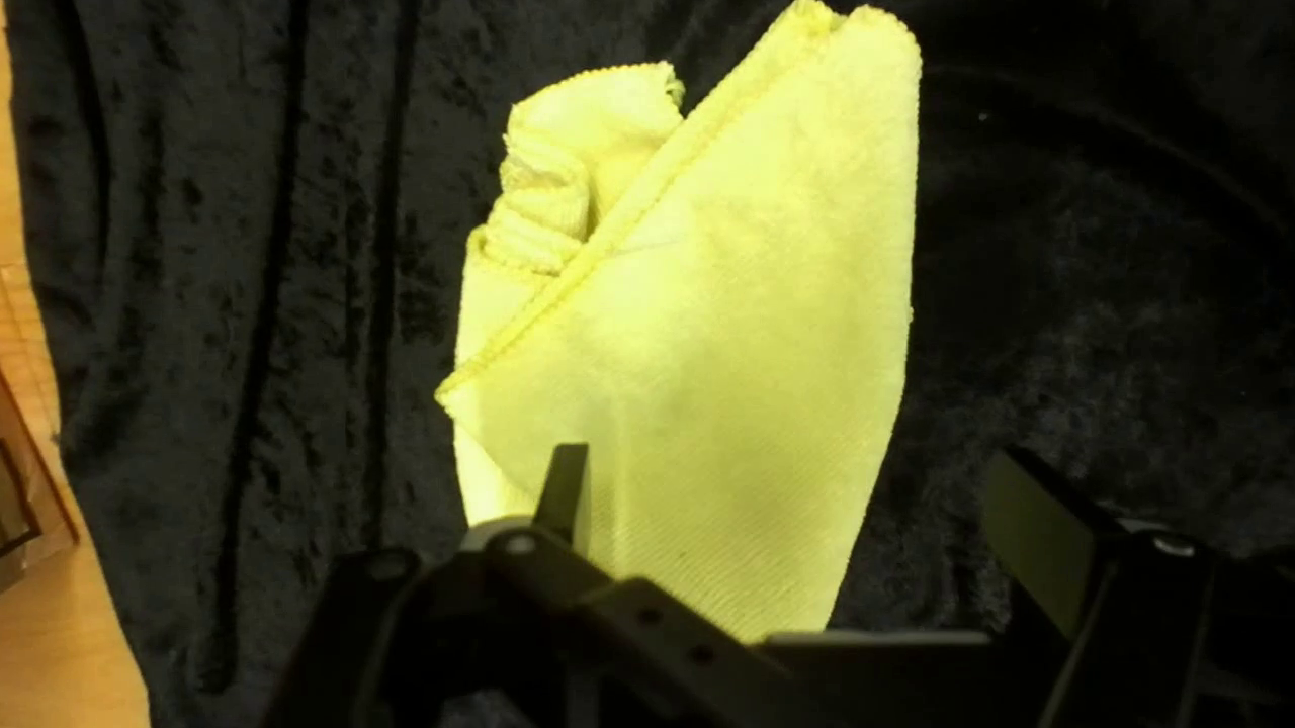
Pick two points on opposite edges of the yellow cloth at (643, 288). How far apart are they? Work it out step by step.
Physical size: about 11.4 cm
Opposite edges: (468, 253), (906, 343)
Size in the image = sqrt((906 - 468)^2 + (343 - 253)^2) = 447 px
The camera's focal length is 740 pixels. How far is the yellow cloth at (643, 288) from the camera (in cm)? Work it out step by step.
Distance = focal length * physical size / size in the image = 740 * 11.4 / 447 = 18.9 cm
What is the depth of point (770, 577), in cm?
18.6
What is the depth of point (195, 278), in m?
0.247
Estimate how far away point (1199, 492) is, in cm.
23.9
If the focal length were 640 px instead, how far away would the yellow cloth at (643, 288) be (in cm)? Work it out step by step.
Distance = focal length * physical size / size in the image = 640 * 11.4 / 447 = 16.3 cm
